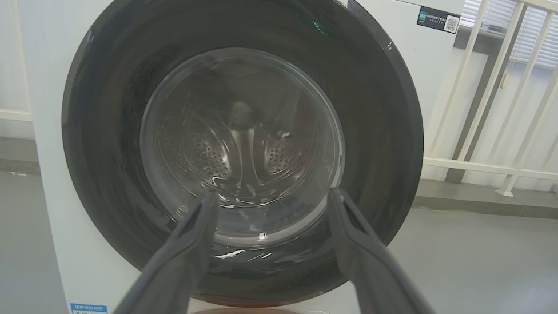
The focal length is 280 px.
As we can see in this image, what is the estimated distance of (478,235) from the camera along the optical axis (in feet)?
4.591

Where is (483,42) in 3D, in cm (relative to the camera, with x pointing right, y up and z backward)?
(106.8, 60.0, -145.9)

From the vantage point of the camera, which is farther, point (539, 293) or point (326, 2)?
point (539, 293)

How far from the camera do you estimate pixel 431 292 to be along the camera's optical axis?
0.934m

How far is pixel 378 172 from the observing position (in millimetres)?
438

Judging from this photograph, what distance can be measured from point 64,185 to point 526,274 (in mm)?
1702

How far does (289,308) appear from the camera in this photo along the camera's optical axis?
0.551 m

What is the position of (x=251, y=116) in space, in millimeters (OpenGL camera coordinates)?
(-44, 65, -451)

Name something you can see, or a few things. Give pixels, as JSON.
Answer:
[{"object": "door glass", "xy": [244, 147]}]

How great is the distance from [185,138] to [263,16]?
21.8 cm

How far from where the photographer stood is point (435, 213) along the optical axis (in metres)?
1.542

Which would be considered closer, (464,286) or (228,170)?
(228,170)

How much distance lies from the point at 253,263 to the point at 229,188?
5.35 inches

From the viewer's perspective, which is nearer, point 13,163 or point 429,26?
point 429,26

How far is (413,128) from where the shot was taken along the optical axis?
1.281 feet

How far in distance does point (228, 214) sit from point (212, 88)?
217mm

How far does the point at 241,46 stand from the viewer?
0.386 meters

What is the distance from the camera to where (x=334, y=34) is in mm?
358
